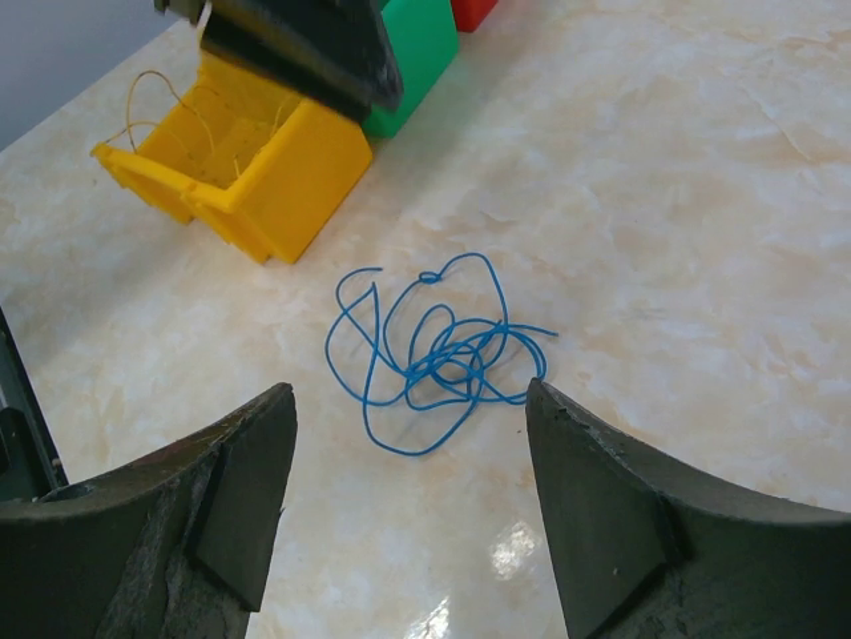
Lateral offset direction of the yellow bin at pixel column 251, row 180 relative to the TCP: left or right?
Answer: Left.
If the hand keeps moving straight where it points, how far until the fingertips are level with the yellow bin at pixel column 251, row 180 (mm)?
Answer: 165 mm.
